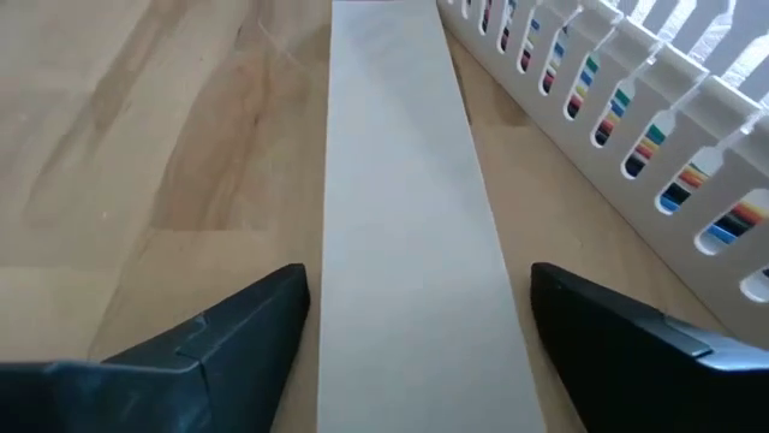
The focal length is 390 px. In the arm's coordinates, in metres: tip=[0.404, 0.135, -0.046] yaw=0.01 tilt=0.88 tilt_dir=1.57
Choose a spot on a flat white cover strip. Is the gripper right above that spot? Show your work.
Flat white cover strip: pixel (409, 206)
Where the gripper would land: (421, 284)
Gap right in the image: about -0.003 m
Gap up in the image: about 0.021 m
Image right, in the arm's axes = (cos(yaw), sin(yaw)) = (cos(0.01), sin(0.01)) = (1.000, 0.010)
Image up, in the arm's axes = (-sin(yaw), cos(yaw)) = (-0.010, 1.000)
Move = gap right * image right + gap up * image up = -0.003 * (1.000, 0.010) + 0.021 * (-0.010, 1.000) = (-0.003, 0.021) m
New position = tip + move = (0.404, 0.135) + (-0.003, 0.021) = (0.401, 0.156) m
Distance to move = sqrt((-0.003)^2 + 0.021^2) = 0.021 m
Lined up (within 0.02 m)? 0.021 >= 0.02, so no
